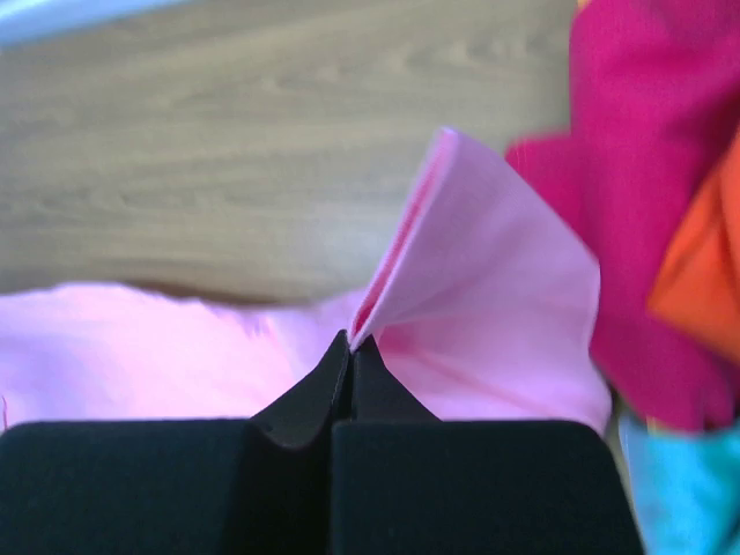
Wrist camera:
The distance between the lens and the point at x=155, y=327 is 36.6 centimeters.
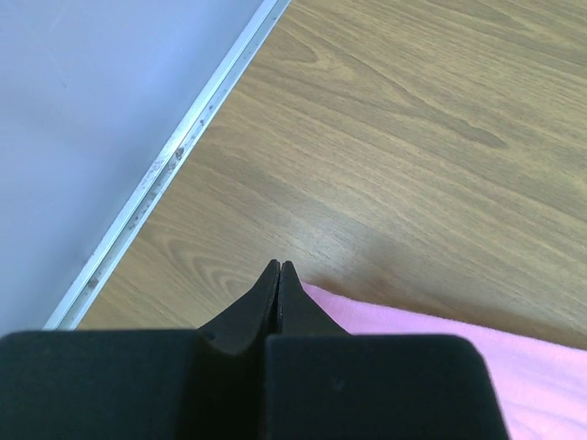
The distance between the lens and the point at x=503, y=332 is 19.9 centimeters.
